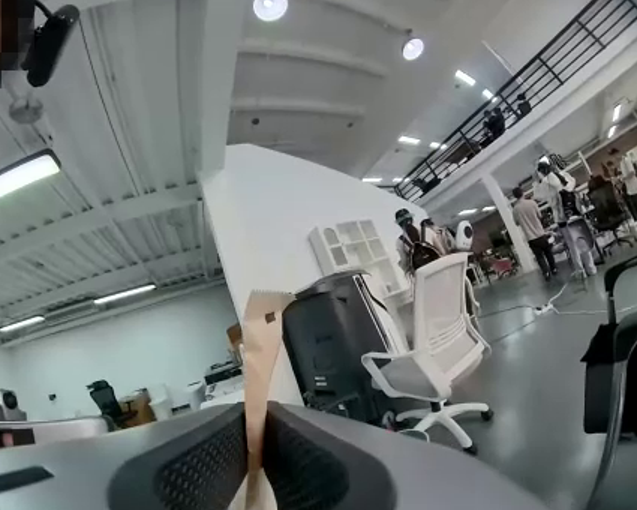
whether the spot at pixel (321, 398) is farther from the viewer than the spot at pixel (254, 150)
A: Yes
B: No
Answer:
B: No
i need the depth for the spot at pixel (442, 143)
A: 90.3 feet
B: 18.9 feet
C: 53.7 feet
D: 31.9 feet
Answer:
B: 18.9 feet
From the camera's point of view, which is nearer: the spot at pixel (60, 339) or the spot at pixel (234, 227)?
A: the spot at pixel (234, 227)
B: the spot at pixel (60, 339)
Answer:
A: the spot at pixel (234, 227)
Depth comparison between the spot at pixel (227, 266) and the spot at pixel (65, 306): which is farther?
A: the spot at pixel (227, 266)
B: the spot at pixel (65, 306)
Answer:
B: the spot at pixel (65, 306)
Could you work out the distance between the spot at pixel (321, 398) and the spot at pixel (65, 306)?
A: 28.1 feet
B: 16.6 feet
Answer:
B: 16.6 feet
